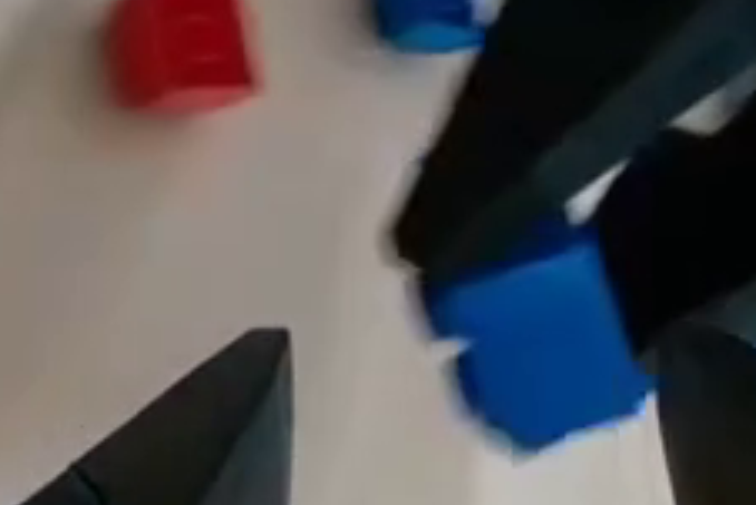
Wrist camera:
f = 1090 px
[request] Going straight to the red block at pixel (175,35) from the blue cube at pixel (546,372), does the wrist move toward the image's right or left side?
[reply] Left
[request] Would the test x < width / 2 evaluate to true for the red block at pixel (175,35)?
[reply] Yes
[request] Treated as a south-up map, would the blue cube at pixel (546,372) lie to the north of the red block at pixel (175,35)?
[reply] Yes
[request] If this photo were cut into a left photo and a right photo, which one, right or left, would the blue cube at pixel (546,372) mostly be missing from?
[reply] Left
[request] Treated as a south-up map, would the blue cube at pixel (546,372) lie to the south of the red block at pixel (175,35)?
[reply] No
